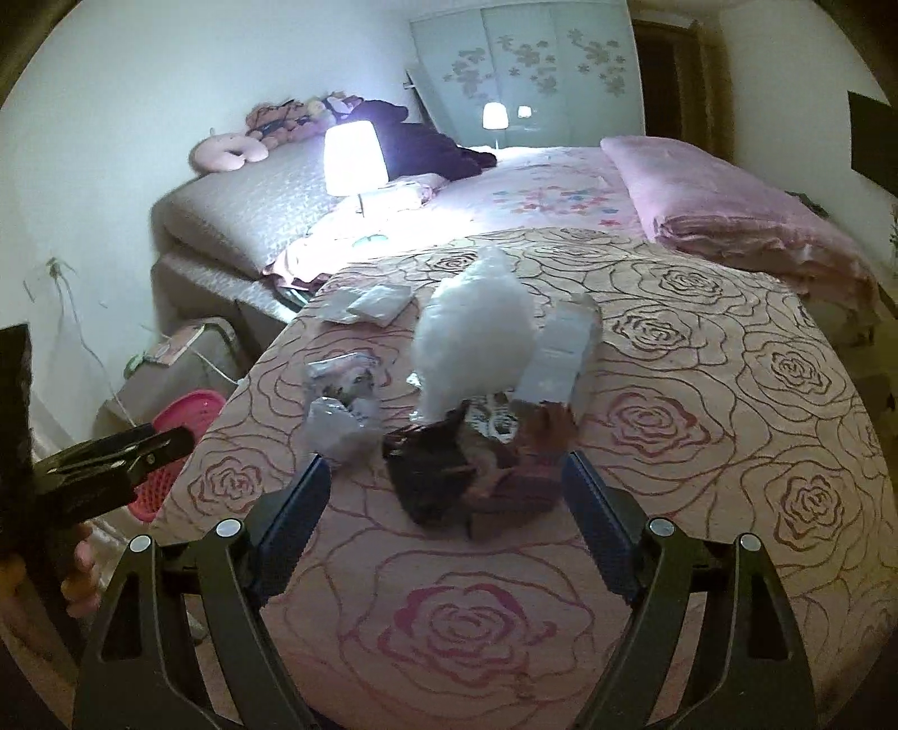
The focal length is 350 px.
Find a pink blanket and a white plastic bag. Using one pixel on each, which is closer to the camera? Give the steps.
Pink blanket: at (696, 204), depth ≈ 55.4 cm
White plastic bag: at (475, 336), depth ≈ 19.6 cm
Depths: 19.6 < 55.4
Closer: white plastic bag
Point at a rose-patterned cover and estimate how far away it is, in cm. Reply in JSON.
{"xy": [728, 414], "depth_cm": 17.7}
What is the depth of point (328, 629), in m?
0.131
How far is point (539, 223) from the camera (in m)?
0.821
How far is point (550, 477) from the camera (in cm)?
14.6
